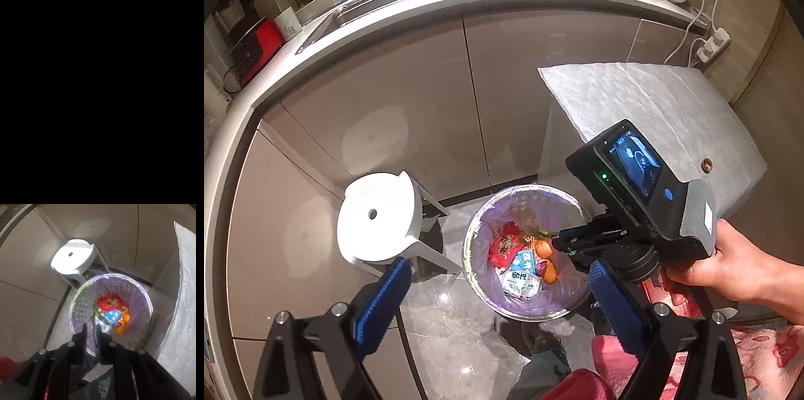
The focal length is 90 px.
### Give an estimate of the distance between the bin located at [76, 297] and the spot at [67, 255]. Report lengths in m. No need to be exact.
0.38

### What is the depth value of the bin located at [76, 297]? Report lengths in m. No need to be exact.
0.31

### Which is at less depth: the green stem located at [99, 316] or the spot at [162, 279]?
spot at [162, 279]

### Need to know the nearer one: the spot at [73, 356] or the spot at [85, 300].
spot at [73, 356]

